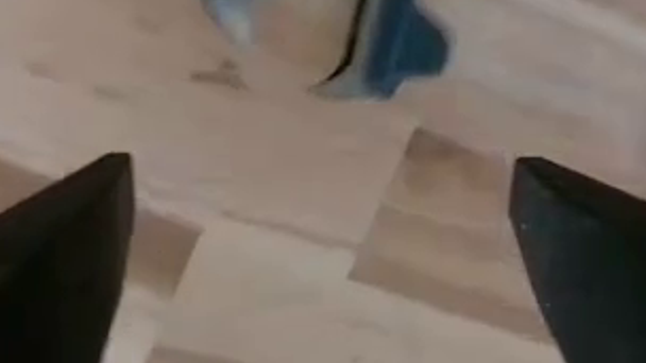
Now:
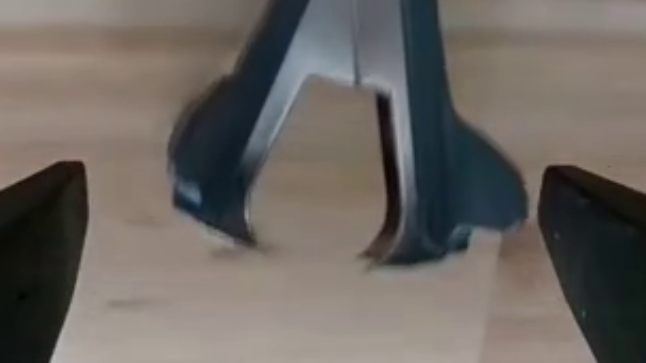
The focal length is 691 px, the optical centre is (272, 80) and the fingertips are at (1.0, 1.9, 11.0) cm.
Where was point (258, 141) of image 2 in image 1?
out of view
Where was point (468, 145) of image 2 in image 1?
[416, 25]
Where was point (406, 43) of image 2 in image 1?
out of view
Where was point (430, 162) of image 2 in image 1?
[386, 28]
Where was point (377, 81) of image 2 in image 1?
out of view
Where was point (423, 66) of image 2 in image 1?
out of view
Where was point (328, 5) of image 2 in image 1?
out of view
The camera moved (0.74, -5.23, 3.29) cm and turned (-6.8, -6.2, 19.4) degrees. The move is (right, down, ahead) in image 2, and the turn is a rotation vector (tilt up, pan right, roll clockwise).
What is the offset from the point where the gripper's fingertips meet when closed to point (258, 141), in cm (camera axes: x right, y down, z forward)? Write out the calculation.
Match in image 1: out of view, so can't triangulate
Depth ~ 10.1 cm
Right of the camera = (x - centre x) * depth / focal length = (258 - 272) * 10.1 / 691 = -0.2 cm
Down from the camera = (y - centre y) * depth / focal length = (141 - 80) * 10.1 / 691 = 0.9 cm
Offset = (right, down, depth) - fingertips = (-0.2, 0.9, 10.1) - (1.0, 1.9, 11.0) = (-1.2, -1.0, -0.9) cm
Between the fingers? maybe
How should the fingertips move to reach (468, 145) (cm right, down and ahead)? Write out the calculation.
Match in image 1: (416, 25)
Lens distortion: small
Corrected for the turn = (416, 25) rotated by (6.8, 6.2, -19.4) degrees = (456, -120)
Shift in y = -120 - 145 = -265 px
Pixels from centre = -120 - 80 = -200 px
Depth = (focal length * move down - pixels from centre * move ahead) / shift = (691 * (-5.23) - (-200) * 3.29) / (-265) = (-3613.93 - (-658)) / (-265) = -2955.93 / (-265) = 11.2 cm
Right of the camera = (x - centre x) * depth / focal length = (468 - 272) * 11.2 / 691 = 3.2 cm
Down from the camera = (y - centre y) * depth / focal length = (145 - 80) * 11.2 / 691 = 1.1 cm
Offset = (right, down, depth) - fingertips = (3.2, 1.1, 11.2) - (1.0, 1.9, 11.0) = (2.2, -0.8, 0.2) cm
Between the fingers? maybe
